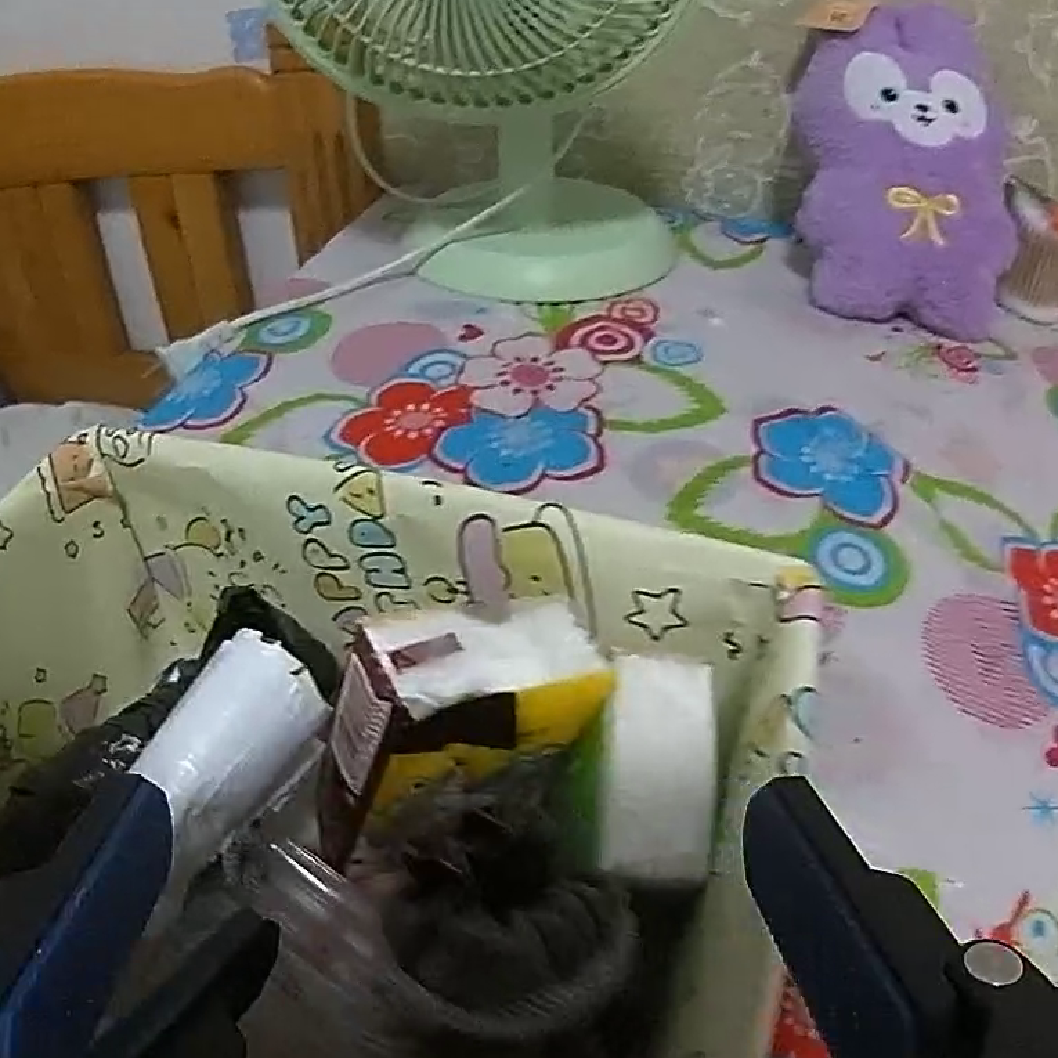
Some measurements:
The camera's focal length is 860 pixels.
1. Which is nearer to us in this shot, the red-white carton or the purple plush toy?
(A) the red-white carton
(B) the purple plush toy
(A)
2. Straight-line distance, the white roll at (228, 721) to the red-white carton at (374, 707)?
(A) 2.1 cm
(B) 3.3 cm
(B)
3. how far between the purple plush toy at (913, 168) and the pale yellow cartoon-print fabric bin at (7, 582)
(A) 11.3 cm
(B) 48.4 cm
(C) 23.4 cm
(B)
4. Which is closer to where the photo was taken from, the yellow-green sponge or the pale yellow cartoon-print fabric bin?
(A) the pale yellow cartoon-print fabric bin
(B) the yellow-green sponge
(B)
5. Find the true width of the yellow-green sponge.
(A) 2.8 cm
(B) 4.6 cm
(A)
